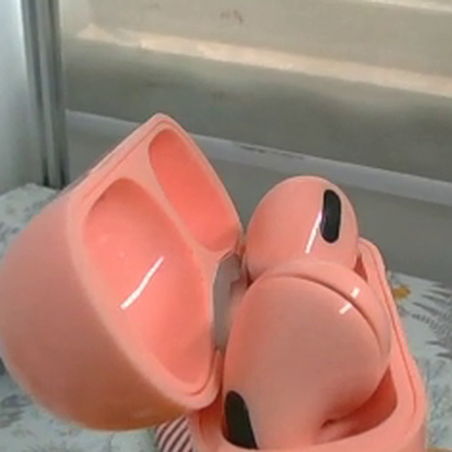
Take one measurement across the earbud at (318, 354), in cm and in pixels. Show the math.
True size ≈ 1.4 cm
Endpoints: (225, 354), (389, 354)
Apparent size = 389 - 225 = 164 px
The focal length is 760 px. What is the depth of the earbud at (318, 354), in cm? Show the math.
Distance = focal length * true size / apparent size = 760 * 1.4 / 164 = 6.5 cm
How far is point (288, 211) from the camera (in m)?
0.08
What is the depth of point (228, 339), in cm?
6.9
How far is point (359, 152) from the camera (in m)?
0.88
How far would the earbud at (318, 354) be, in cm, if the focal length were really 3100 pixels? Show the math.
Distance = focal length * true size / apparent size = 3100 * 1.4 / 164 = 26.5 cm
